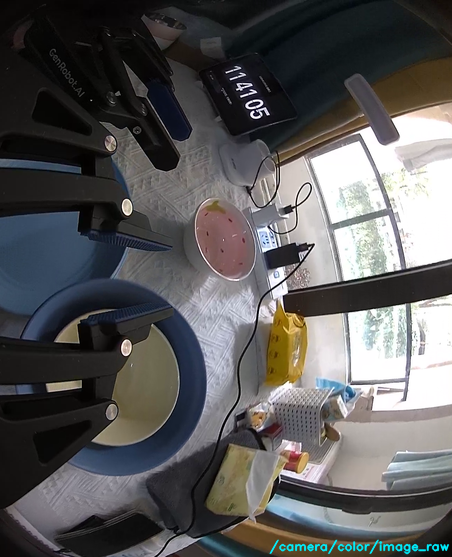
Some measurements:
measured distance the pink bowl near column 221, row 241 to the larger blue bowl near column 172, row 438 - 285 millimeters
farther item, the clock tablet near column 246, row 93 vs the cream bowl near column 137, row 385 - the clock tablet
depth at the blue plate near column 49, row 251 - 165 millimeters
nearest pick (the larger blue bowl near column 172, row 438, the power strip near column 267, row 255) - the larger blue bowl
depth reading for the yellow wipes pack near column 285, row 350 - 347 millimeters
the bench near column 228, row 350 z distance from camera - 332 millimeters
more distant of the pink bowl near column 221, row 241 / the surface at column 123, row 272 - the pink bowl near column 221, row 241
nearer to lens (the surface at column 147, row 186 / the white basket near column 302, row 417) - the surface at column 147, row 186
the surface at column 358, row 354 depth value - 1677 millimeters
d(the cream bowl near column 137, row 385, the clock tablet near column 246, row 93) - 601 millimeters
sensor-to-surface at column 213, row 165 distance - 384 millimeters
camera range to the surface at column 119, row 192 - 72 millimeters
